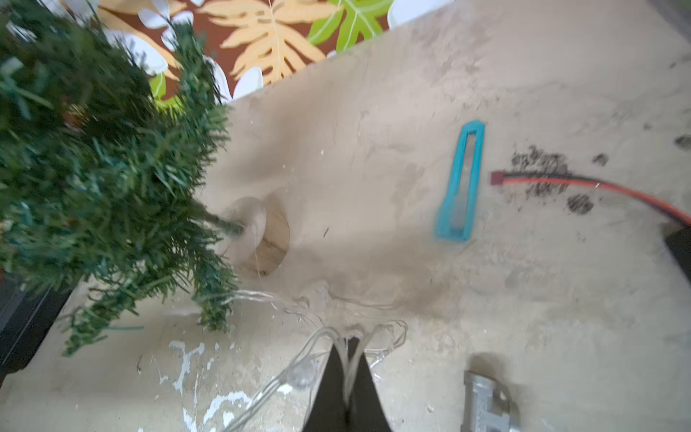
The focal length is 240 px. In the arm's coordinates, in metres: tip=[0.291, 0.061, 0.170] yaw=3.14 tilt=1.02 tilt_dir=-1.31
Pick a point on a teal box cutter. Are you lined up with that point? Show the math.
Teal box cutter: pixel (452, 234)
Spot straight below the gripper: (414, 357)
Offset right in the picture ≈ 0.053 m
Offset up in the picture ≈ 0.102 m
Picture right, in the arm's axes = (cos(yaw), sin(yaw)) = (cos(3.14), sin(3.14)) = (-1.000, 0.002)
Picture up, in the arm's axes = (-sin(yaw), cos(yaw)) = (-0.002, -1.000)
Move = offset right × picture right + offset up × picture up = 0.053 × (-1.000, 0.002) + 0.102 × (-0.002, -1.000) = (-0.053, -0.102) m
New position = tip + move = (0.291, 0.061) + (-0.053, -0.102) = (0.238, -0.041) m
Distance to move = √((-0.053)² + (-0.102)²) = 0.115 m
Lined up (within 0.02 m)? 0.115 ≥ 0.02, so no
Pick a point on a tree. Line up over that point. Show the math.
Tree: pixel (104, 161)
Spot straight below the gripper: (414, 357)
Offset right in the picture ≈ -0.121 m
Offset up in the picture ≈ 0.087 m
Picture right, in the arm's axes = (cos(yaw), sin(yaw)) = (cos(3.14), sin(3.14)) = (-1.000, 0.002)
Picture up, in the arm's axes = (-sin(yaw), cos(yaw)) = (-0.002, -1.000)
Move = offset right × picture right + offset up × picture up = -0.121 × (-1.000, 0.002) + 0.087 × (-0.002, -1.000) = (0.121, -0.087) m
New position = tip + move = (0.291, 0.061) + (0.121, -0.087) = (0.412, -0.026) m
Distance to move = √(0.121² + (-0.087)²) = 0.149 m
Lined up already (within 0.02 m)? 0.149 ≥ 0.02, so no
